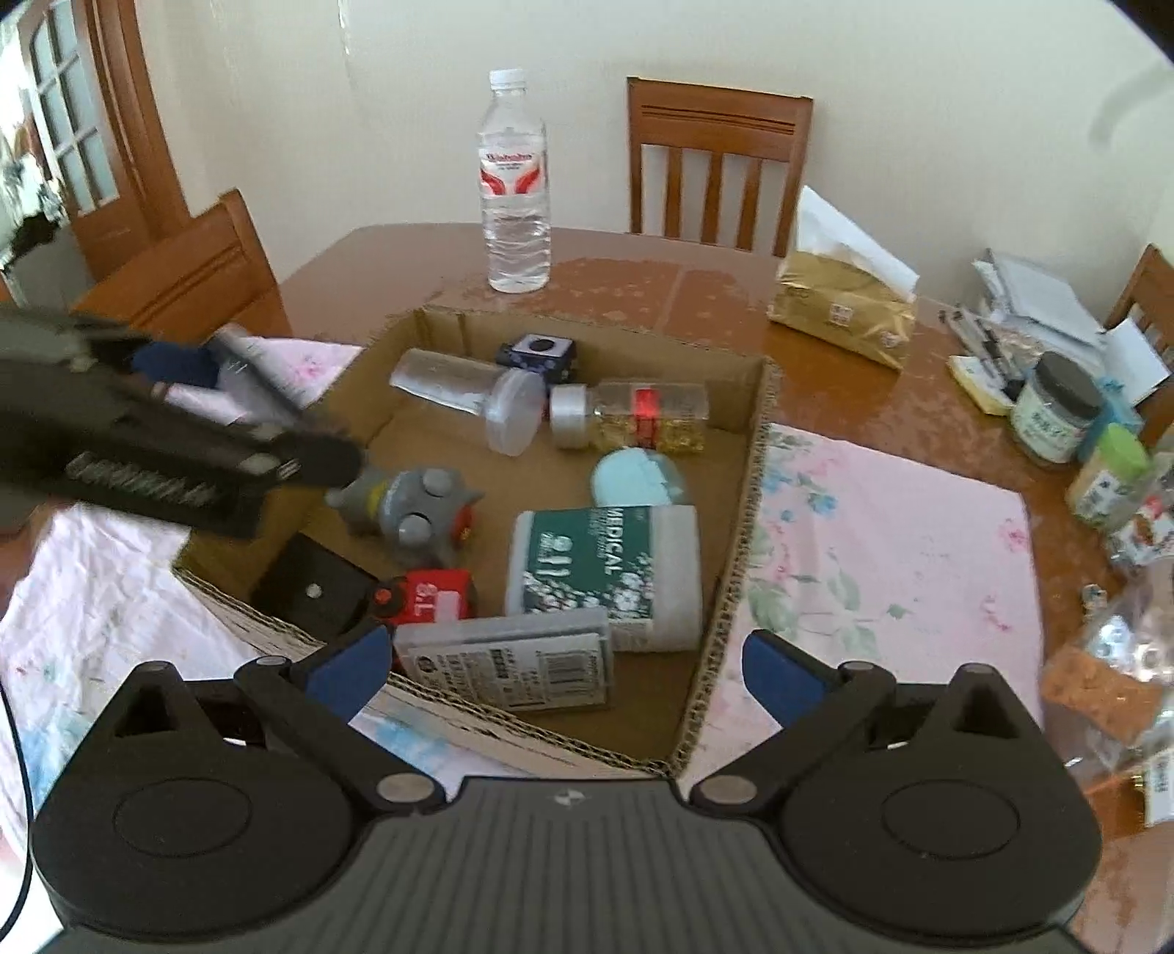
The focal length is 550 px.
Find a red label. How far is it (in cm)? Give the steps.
Location: (646, 398)
Edges: (646, 388), (646, 448)
Size in pixels = 448 − 388 = 60 px
Actual size ≈ 3.5 cm
Depth = focal length × actual size / size in pixels = 550 × 3.5 / 60 = 32.1 cm
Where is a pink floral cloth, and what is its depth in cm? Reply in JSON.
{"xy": [899, 564], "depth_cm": 29.1}
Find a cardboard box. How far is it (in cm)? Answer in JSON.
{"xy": [650, 730], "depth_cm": 23.2}
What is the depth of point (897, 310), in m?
0.380
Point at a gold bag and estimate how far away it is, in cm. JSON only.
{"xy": [829, 299], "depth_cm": 41.1}
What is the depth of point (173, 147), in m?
1.244
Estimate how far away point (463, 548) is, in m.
0.302
